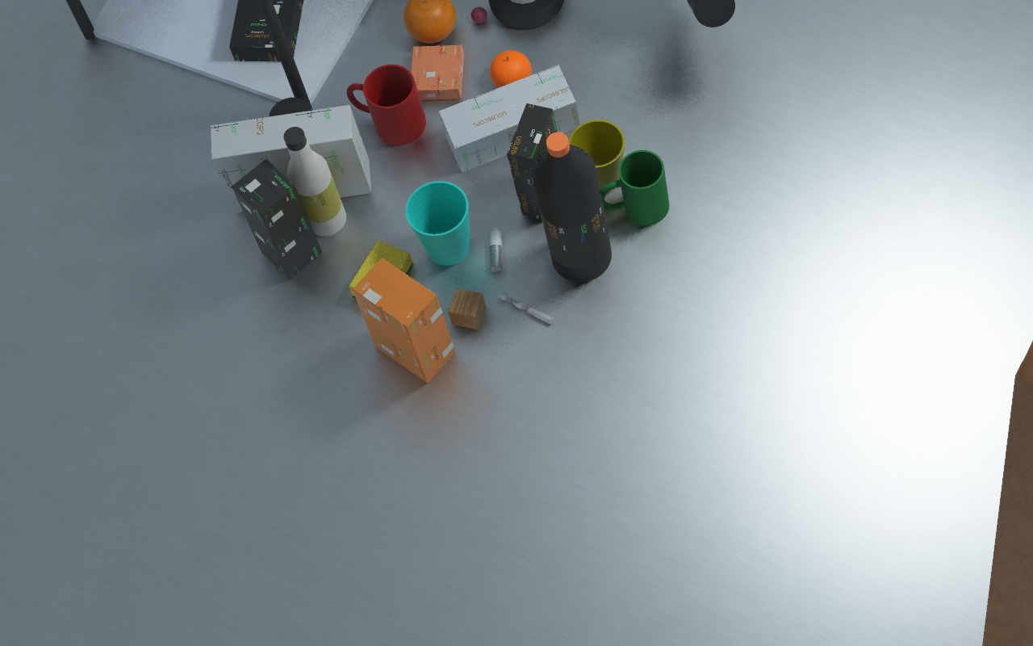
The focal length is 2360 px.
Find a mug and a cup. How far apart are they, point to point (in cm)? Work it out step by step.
Mug: at (391, 104), depth: about 361.0 cm
Cup: at (601, 148), depth: about 349.2 cm
Offset across the image: about 32.5 cm
Depth offset = 361.0 - 349.2 = 11.8 cm
Total distance = sqrt(offset across the image^2 + depth offset^2) = sqrt(32.5^2 + 11.8^2) = 34.6 cm
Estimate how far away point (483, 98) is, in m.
3.516
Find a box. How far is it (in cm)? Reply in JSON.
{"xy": [404, 320], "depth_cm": 323.6}
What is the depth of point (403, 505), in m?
3.296
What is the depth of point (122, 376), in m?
3.452
